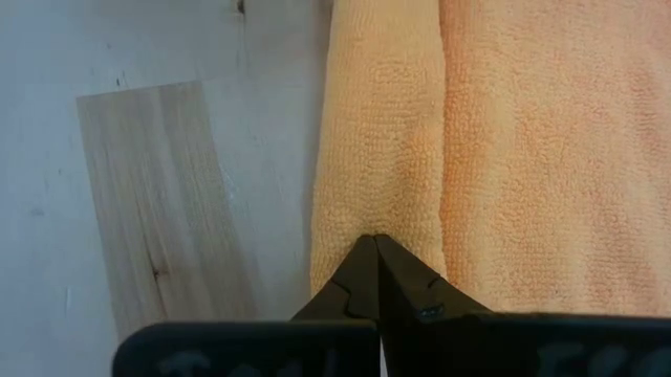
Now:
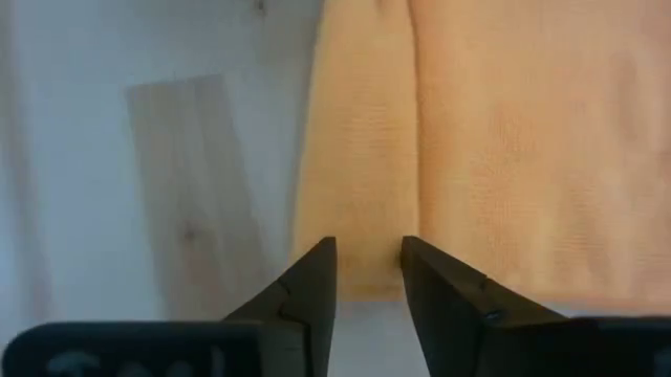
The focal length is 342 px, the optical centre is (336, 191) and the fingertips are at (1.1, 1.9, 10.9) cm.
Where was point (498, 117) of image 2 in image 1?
[525, 127]
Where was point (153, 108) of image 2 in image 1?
[113, 121]
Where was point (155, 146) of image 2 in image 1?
[115, 166]
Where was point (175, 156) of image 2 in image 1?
[140, 178]
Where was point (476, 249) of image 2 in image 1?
[508, 269]
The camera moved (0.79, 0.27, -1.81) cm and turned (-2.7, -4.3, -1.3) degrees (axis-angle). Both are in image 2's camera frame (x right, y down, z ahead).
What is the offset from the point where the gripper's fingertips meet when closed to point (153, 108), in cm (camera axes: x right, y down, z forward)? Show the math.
Match in image 1: (113, 121)
Lens distortion: small
Corrected for the turn = (113, 121) rotated by (2.7, 4.3, 1.3) degrees = (148, 103)
Disparity in x = 148 - 153 = -5 px, too small to triangulate
Depth by eye ≈ 12.8 cm
Right of the camera = (x - centre x) · depth / focal length = (153 - 336) · 12.8 / 342 = -6.8 cm
Down from the camera = (y - centre y) · depth / focal length = (108 - 191) · 12.8 / 342 = -3.1 cm
From the fingertips = (right, down, depth) - fingertips = (-6.8, -3.1, 12.8) - (1.1, 1.9, 10.9) = (-7.9, -5.0, 1.9) cm
Is that point where the fingertips would close? no
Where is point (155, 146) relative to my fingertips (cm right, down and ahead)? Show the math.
Match in image 1: (115, 166)
Lens distortion: small
Corrected for the turn = (115, 166) rotated by (2.7, 4.3, 1.3) degrees = (150, 147)
Disparity in x = 150 - 155 = -5 px, too small to triangulate
Depth by eye ≈ 12.8 cm
Right of the camera = (x - centre x) · depth / focal length = (155 - 336) · 12.8 / 342 = -6.8 cm
Down from the camera = (y - centre y) · depth / focal length = (146 - 191) · 12.8 / 342 = -1.7 cm
From the fingertips = (right, down, depth) - fingertips = (-6.8, -1.7, 12.8) - (1.1, 1.9, 10.9) = (-7.9, -3.6, 1.9) cm
Is that point where the fingertips would close? no
